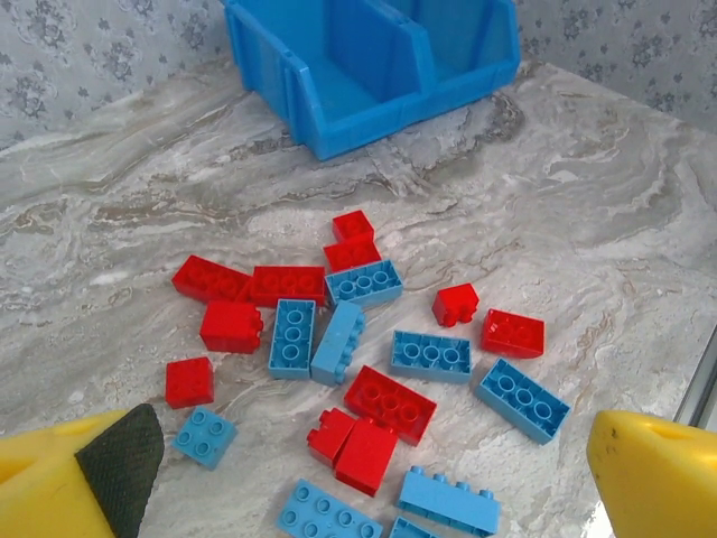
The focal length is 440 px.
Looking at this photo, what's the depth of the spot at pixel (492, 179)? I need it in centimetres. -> 51.3 cm
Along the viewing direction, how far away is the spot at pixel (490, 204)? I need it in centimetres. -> 48.9 cm
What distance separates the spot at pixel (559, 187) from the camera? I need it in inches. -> 20.1 in
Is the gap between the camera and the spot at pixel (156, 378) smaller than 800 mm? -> yes
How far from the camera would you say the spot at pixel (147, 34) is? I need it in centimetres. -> 57.2 cm
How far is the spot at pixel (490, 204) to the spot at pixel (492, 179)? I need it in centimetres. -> 4.2 cm
